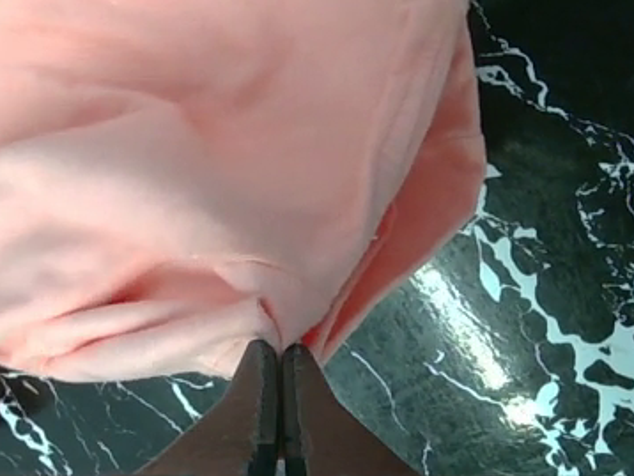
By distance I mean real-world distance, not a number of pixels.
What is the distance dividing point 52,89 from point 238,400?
0.554 feet

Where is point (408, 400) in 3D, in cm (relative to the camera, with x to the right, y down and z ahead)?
(3.9, 6.9, 29.4)

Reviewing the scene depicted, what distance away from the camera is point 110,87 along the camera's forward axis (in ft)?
0.752

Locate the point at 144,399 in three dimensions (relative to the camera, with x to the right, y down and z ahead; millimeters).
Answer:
(-91, 85, 357)

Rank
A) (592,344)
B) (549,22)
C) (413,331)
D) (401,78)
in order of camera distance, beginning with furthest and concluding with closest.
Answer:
(413,331) > (592,344) > (549,22) > (401,78)

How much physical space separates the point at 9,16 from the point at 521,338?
220 millimetres

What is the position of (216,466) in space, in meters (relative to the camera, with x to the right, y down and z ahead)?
(-0.012, 0.027, 0.082)

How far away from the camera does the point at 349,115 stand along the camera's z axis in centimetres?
20.3

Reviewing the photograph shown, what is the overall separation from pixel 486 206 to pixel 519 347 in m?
0.058

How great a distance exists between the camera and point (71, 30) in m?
0.234

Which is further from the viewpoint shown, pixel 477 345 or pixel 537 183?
pixel 477 345

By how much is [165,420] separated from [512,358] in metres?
0.185

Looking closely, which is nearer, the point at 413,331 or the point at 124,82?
the point at 124,82

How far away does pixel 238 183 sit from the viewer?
0.200m

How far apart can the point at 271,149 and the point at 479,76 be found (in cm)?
8.0

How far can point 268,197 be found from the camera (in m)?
0.196

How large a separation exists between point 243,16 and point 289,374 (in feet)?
0.433

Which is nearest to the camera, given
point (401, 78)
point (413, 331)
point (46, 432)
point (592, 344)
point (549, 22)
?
point (401, 78)

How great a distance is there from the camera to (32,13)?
0.239 metres

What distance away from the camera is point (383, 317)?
0.936 ft

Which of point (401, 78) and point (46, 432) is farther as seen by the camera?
point (46, 432)

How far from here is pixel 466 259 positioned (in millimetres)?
262

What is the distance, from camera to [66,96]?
0.234 m
